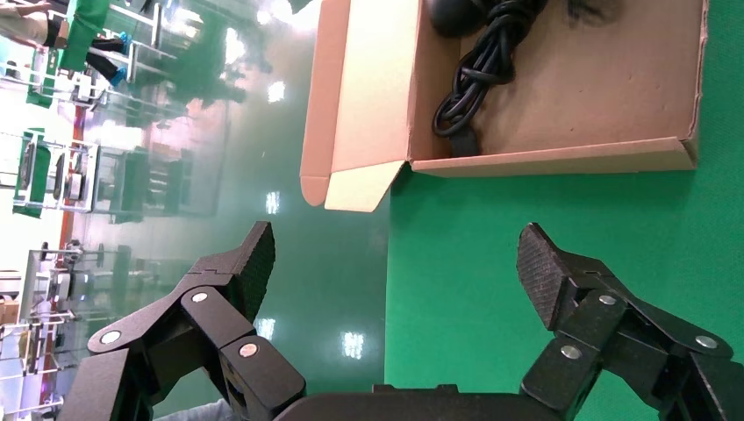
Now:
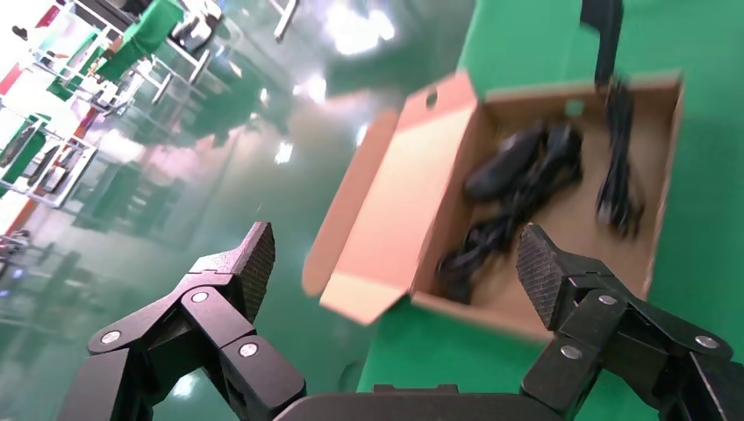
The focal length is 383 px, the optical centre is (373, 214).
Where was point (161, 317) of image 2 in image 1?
on the gripper
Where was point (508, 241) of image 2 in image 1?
[508, 67]
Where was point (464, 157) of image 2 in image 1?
out of view
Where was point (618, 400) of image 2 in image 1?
[677, 204]
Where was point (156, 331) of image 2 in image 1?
on the gripper
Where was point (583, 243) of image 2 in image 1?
[601, 33]
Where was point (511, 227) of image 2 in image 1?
[507, 48]
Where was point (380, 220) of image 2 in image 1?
[361, 101]
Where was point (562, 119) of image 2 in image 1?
out of view
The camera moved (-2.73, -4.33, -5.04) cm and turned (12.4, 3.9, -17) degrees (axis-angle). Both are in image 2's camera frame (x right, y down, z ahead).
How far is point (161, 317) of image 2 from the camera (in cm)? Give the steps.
Same point in image 1: it moves with the camera, so can't triangulate
Depth by eye ≈ 10.1 cm
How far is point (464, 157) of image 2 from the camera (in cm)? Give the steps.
Same point in image 1: out of view, so can't triangulate
Depth by eye ≈ 42.2 cm
